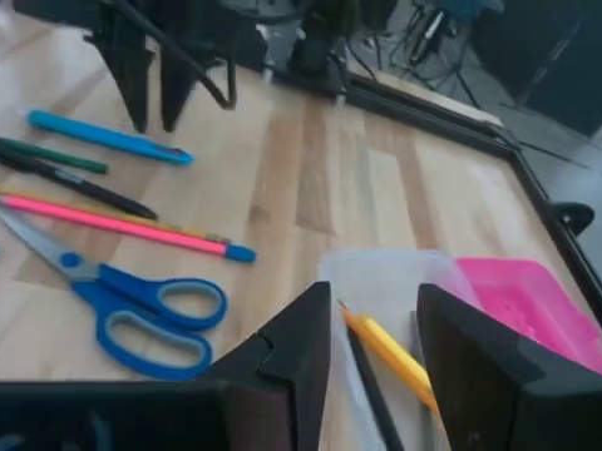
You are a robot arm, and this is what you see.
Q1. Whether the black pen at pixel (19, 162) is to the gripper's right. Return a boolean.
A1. false

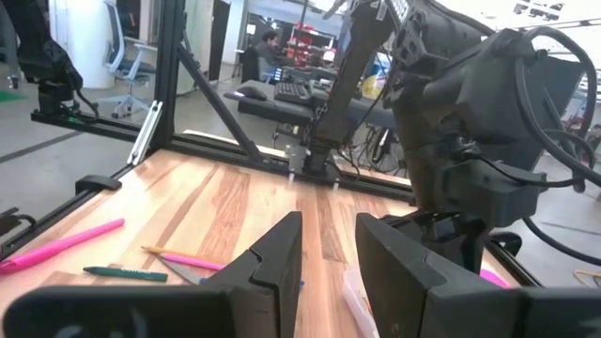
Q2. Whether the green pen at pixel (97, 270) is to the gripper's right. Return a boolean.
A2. false

